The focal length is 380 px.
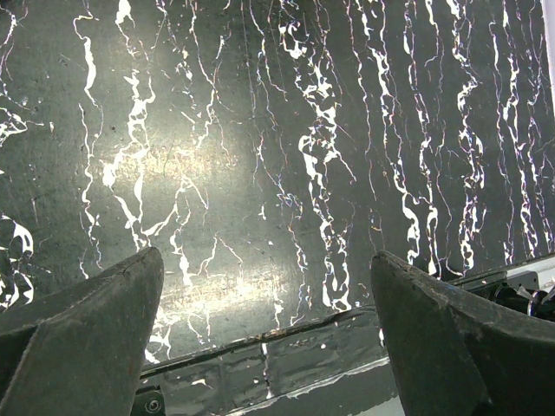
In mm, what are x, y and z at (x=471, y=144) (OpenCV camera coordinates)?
(296, -97, 575)

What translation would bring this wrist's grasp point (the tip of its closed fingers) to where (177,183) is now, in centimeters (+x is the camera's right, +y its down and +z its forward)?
(-9.6, -4.4, 22.6)

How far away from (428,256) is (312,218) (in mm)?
196

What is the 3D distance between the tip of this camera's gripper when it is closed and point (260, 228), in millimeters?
264

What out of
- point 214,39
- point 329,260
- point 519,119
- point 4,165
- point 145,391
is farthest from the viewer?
point 519,119

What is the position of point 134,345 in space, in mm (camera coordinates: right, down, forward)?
(-46, 44, 118)

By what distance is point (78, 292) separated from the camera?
96 mm

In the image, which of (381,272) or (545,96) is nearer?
(381,272)

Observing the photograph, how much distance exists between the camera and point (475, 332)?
0.075 meters

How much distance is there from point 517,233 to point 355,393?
1.266 feet

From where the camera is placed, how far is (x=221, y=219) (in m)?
0.394

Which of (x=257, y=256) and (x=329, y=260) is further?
(x=329, y=260)

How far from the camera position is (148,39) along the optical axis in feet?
1.211

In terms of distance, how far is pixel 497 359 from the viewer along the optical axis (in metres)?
0.067

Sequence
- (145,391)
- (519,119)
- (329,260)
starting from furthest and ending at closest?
(519,119), (329,260), (145,391)

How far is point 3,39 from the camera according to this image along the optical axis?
0.315 m

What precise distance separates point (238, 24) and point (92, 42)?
15.4 cm

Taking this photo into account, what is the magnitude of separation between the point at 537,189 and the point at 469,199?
17.6 cm

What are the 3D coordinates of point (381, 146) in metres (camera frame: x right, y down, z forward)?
(0.136, -0.080, 0.494)

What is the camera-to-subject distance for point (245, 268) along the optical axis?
0.403 metres

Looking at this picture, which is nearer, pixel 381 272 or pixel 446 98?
pixel 381 272

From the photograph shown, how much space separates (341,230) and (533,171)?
0.414 meters

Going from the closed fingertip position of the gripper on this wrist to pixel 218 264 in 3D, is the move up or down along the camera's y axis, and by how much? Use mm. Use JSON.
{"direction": "down", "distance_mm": 40}

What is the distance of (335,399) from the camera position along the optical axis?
1.455 feet

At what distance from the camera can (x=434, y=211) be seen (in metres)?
0.533

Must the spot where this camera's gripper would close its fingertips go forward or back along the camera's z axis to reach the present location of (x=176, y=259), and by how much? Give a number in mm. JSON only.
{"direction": "forward", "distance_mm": 222}

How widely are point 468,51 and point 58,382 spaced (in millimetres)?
672
